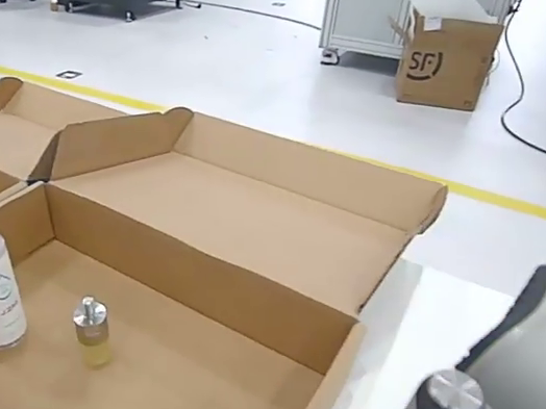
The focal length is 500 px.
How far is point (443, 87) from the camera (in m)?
2.338
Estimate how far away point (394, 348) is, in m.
0.413
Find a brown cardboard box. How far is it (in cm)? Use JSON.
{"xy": [446, 64], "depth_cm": 226.3}
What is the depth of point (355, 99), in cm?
251.0
